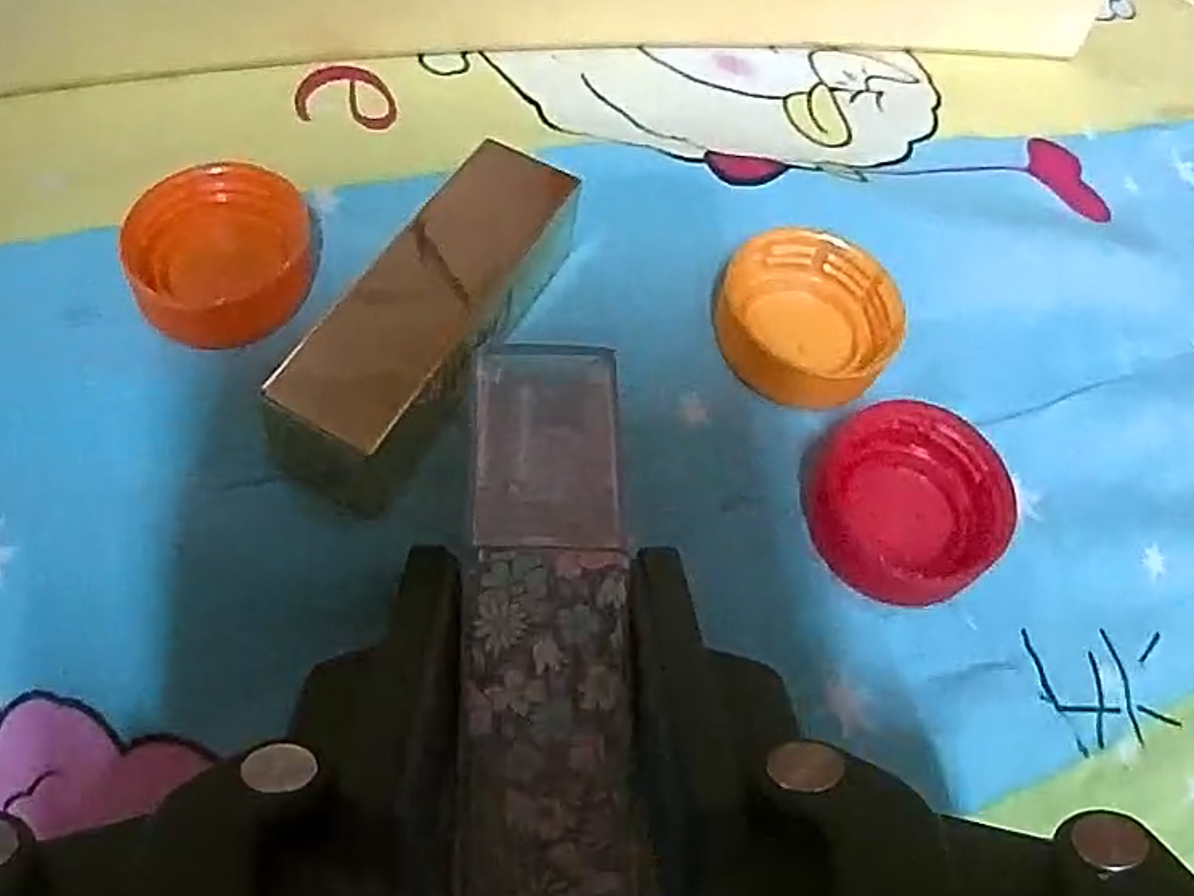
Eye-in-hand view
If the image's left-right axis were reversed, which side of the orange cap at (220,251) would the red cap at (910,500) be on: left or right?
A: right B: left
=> B
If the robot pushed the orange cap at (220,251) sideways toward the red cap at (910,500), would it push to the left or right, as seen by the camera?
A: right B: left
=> A
